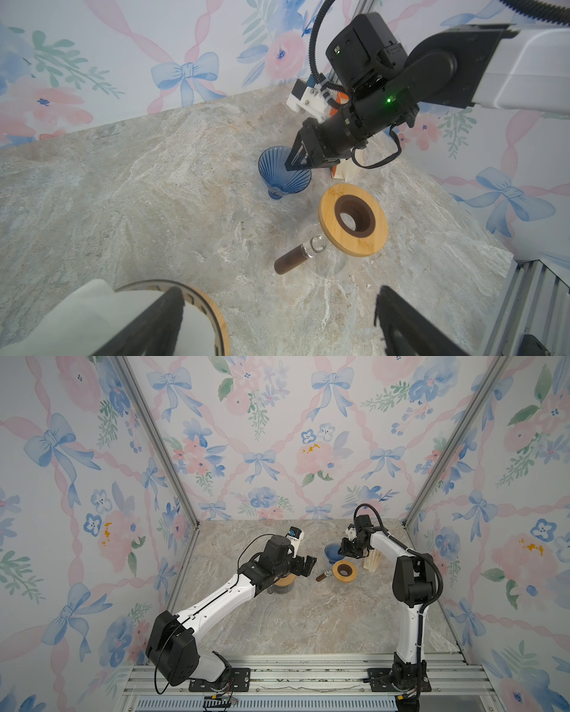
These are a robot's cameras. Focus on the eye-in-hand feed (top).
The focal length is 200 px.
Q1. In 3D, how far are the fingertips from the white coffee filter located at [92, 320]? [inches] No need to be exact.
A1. 5 inches

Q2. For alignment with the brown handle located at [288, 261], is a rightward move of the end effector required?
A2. yes

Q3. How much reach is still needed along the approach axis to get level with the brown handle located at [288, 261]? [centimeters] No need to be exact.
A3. 14 centimeters

